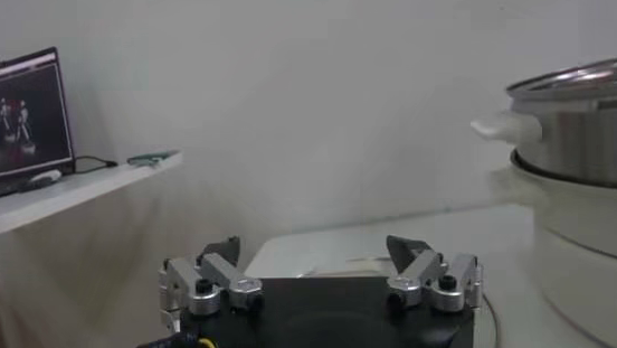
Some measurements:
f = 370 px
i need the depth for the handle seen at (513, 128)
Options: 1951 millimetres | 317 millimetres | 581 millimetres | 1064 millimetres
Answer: 317 millimetres
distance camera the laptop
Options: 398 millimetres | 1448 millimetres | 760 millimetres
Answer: 760 millimetres
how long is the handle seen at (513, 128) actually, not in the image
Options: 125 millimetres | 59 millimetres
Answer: 59 millimetres
